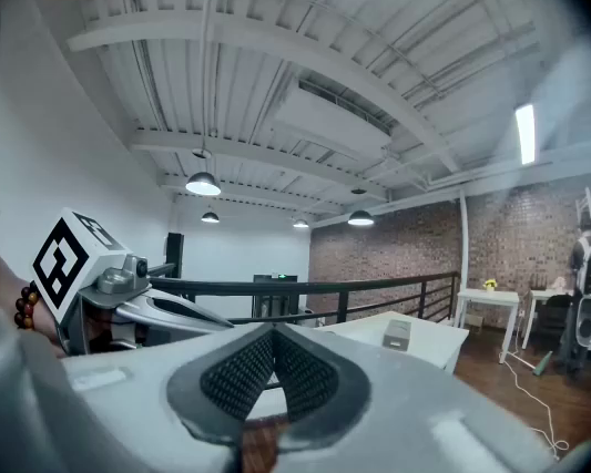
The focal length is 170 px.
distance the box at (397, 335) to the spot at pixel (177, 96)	9.5 feet
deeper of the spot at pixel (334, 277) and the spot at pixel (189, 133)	The spot at pixel (334, 277)
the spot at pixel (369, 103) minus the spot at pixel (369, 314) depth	-7.4 feet
